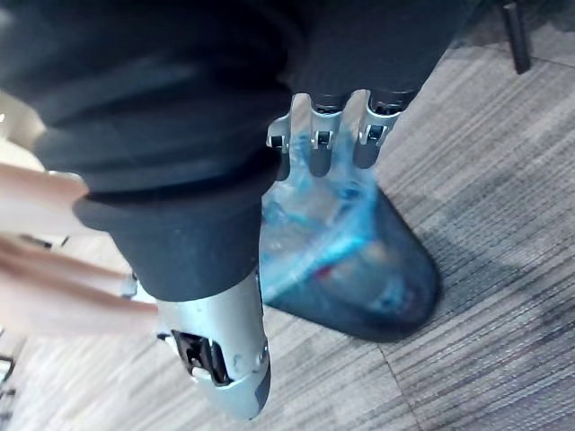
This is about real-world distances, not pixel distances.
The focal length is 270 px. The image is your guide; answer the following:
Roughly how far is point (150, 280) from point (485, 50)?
2.169 ft

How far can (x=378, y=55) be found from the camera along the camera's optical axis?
0.074 meters

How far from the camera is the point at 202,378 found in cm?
9.3

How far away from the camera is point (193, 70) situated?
46 mm

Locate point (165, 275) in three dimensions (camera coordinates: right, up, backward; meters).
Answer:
(-0.030, -0.013, -0.070)

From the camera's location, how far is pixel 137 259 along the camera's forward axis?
68 mm

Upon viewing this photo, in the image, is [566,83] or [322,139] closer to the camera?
[322,139]

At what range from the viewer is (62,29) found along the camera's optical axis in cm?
3.8

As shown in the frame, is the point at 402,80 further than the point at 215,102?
Yes

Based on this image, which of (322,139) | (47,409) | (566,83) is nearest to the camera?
(322,139)

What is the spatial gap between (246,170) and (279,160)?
13 mm

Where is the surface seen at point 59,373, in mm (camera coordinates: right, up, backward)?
(-988, -662, -1195)

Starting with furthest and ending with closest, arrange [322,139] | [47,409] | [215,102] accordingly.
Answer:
[47,409] > [322,139] > [215,102]

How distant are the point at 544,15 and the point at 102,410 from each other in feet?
4.755

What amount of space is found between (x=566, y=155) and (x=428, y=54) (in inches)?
16.92

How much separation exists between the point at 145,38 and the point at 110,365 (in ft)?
3.914

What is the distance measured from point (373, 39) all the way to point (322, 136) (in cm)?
8.4

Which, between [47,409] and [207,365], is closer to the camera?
[207,365]

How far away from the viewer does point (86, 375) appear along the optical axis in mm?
1023

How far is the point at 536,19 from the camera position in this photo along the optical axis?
0.437 m

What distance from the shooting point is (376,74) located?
0.270 feet

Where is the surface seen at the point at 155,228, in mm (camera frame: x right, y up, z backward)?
(-28, -1, -60)

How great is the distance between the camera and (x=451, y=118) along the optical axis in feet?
1.553
